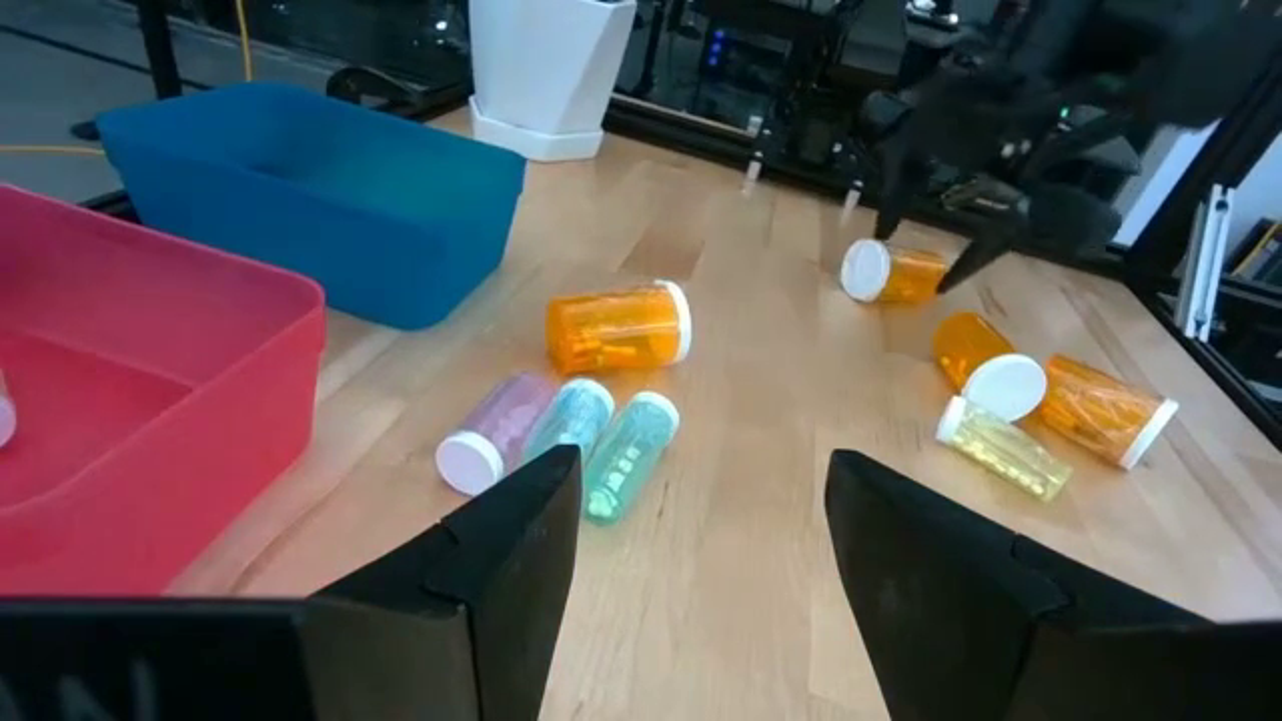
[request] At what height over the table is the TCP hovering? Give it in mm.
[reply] 131 mm
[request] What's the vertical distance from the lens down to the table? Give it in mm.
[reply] 206 mm
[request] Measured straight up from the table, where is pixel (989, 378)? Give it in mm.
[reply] 30 mm
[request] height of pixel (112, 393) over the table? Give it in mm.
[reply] 0 mm
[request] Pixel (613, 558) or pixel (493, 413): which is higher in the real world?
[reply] pixel (493, 413)
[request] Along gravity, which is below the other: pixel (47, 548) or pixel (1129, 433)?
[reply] pixel (1129, 433)
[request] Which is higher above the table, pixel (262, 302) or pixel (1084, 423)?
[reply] pixel (262, 302)
